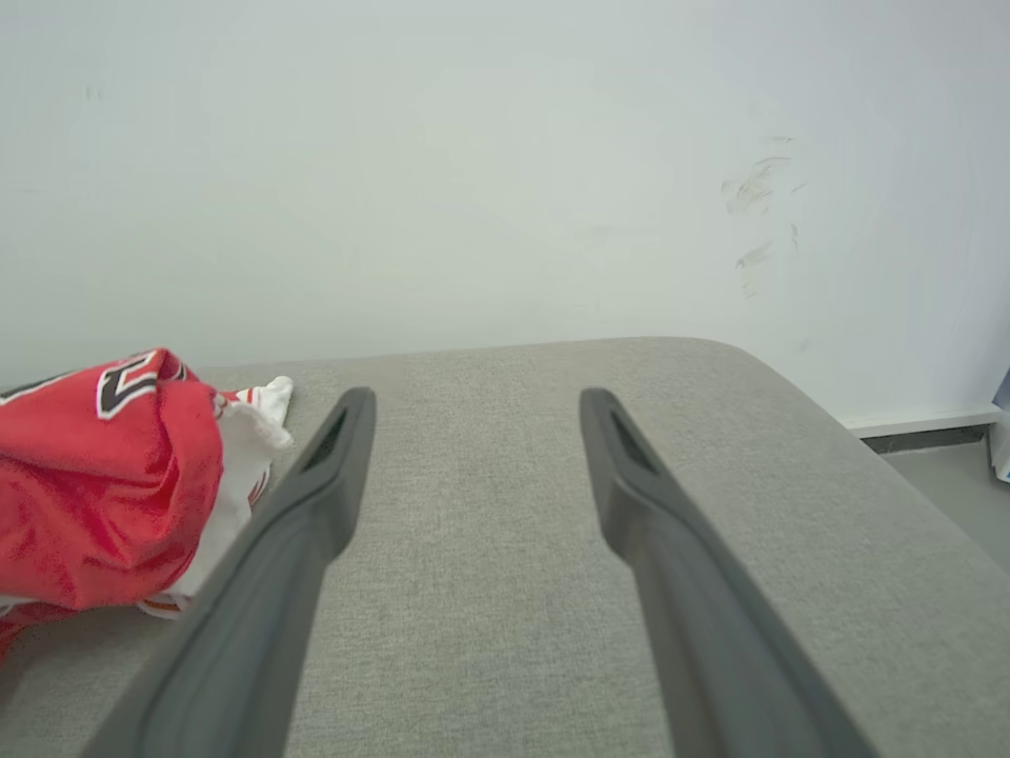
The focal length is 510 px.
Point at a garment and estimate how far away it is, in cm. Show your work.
Pixel: (92, 475)
Opposite edges: (11, 392), (108, 606)
Span in pixels = √((108 − 11)² + (606 − 392)²) = 235 px
Actual span ≈ 9.9 cm
Depth = focal length × actual span / span in pixels = 510 × 9.9 / 235 = 21.5 cm
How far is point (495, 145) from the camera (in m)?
0.573
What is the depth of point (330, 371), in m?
0.479
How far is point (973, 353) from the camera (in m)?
0.797
